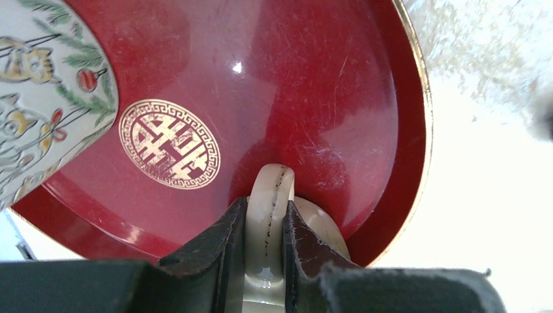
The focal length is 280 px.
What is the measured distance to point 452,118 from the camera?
142 mm

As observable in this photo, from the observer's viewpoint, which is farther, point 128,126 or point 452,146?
point 128,126

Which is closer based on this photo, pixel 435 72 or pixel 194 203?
pixel 435 72

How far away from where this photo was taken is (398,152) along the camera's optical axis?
6.01 inches

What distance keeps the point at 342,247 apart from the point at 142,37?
162 mm

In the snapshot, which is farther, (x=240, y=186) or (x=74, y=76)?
(x=240, y=186)

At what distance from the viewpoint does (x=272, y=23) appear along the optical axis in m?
0.127

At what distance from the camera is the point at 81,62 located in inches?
5.42

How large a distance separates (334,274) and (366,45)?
118 millimetres

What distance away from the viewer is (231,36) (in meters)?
0.134

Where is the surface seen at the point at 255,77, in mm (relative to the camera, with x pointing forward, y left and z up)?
(144, 13, 42)

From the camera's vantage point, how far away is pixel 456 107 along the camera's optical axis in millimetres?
139

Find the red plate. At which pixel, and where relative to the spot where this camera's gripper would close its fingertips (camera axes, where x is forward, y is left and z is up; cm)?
(313,98), offset (-0.3, -2.5, 5.6)

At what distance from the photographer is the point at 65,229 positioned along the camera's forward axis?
0.242 m

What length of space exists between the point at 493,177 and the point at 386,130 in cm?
7.1

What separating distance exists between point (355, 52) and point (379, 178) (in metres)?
0.077

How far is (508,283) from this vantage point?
0.690 ft

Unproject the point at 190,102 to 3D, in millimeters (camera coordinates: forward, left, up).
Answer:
(160, 52, 33)

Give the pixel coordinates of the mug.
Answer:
(321, 228)
